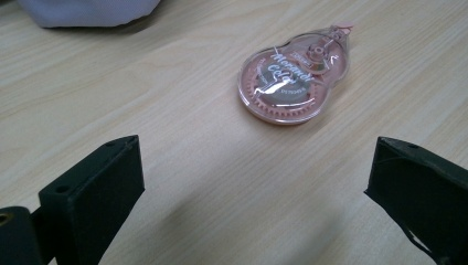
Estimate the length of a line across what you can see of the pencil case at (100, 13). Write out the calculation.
True size ≈ 8.3 cm
Endpoints: (28, 13), (149, 13)
Size in pixels = 149 − 28 = 121 px
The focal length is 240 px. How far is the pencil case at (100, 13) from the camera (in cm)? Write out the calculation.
Depth = focal length × true size / size in pixels = 240 × 8.3 / 121 = 16.5 cm
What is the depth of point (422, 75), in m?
0.15
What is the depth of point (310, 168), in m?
0.12
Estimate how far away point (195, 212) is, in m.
0.11
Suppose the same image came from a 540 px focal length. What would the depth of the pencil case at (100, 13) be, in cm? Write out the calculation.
Depth = focal length × true size / size in pixels = 540 × 8.3 / 121 = 37.0 cm
